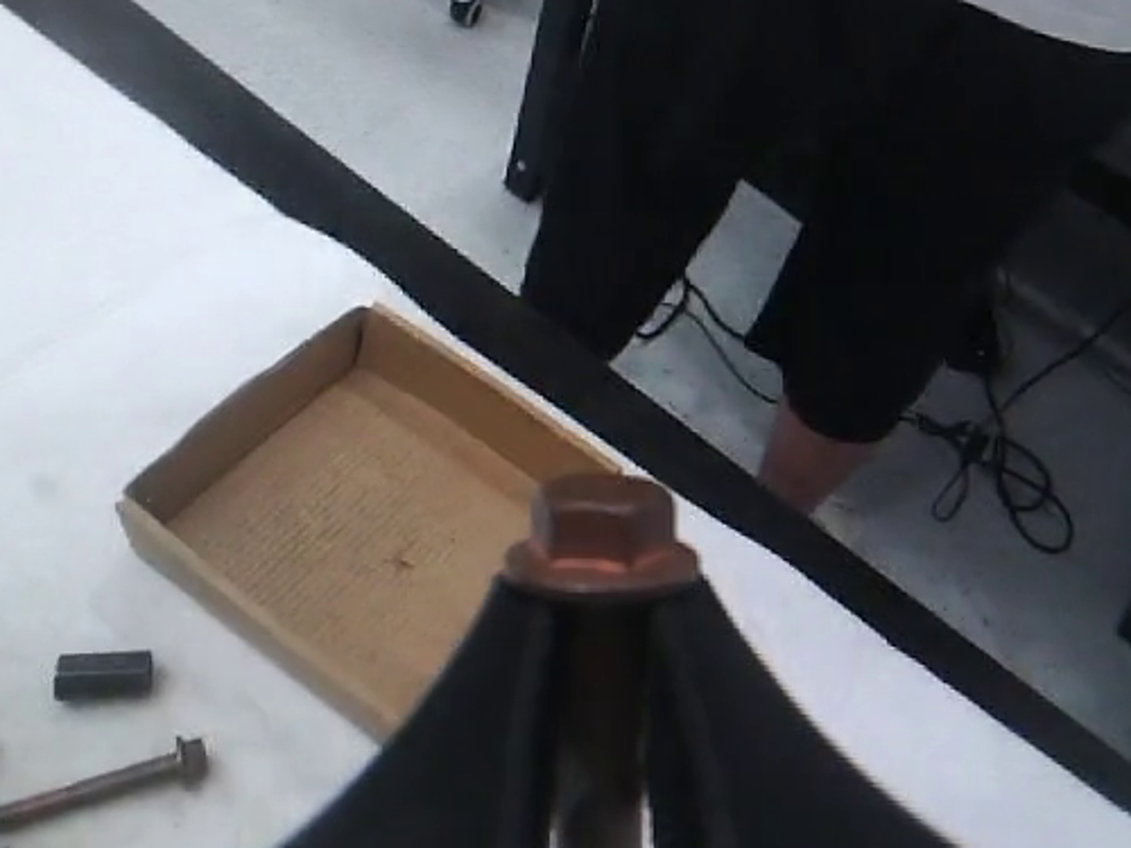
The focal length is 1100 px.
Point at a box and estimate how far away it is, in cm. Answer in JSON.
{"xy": [182, 473], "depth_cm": 47.8}
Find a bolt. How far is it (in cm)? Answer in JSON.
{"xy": [600, 532], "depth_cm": 11.0}
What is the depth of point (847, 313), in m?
0.965
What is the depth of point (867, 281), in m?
0.928
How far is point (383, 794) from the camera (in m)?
0.075
